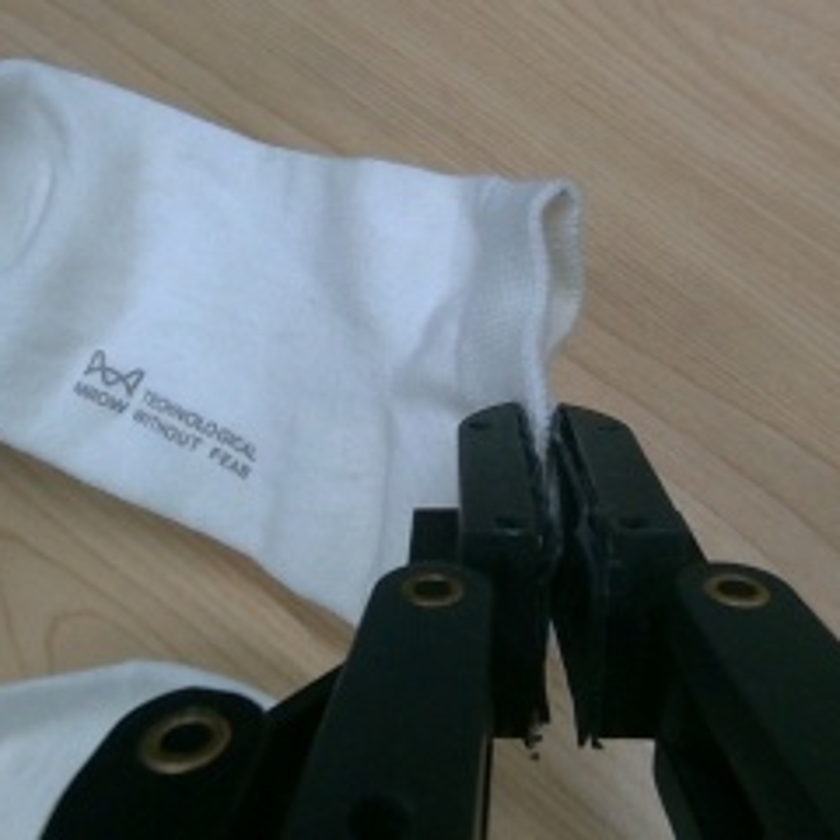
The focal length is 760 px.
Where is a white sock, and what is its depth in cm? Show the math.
Position in the image: (218, 313)
Edges: (133, 500), (217, 128)
Span in pixels = sqrt((217 - 133)^2 + (500 - 128)^2) = 381 px
Physical span ≈ 8.2 cm
Distance = focal length * physical span / span in pixels = 760 * 8.2 / 381 = 16.4 cm
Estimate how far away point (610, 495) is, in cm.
8.1
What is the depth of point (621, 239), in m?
0.193
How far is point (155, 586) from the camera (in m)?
0.165
